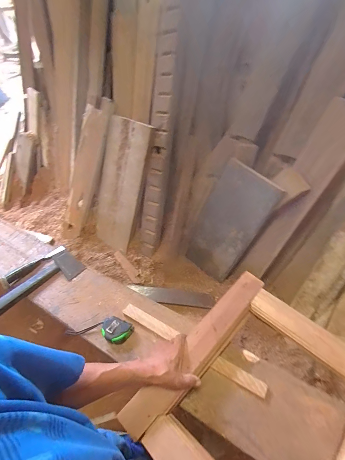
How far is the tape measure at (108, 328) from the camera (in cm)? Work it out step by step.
Endpoints: (66, 330), (124, 342)
Real size ≈ 17.3 cm
Apparent size = √((124 - 66)² + (342 - 330)²) = 59 px
Focal length ≈ 240 px
Distance from the camera = focal length × real size / apparent size = 240 × 17.3 / 59 = 70.4 cm
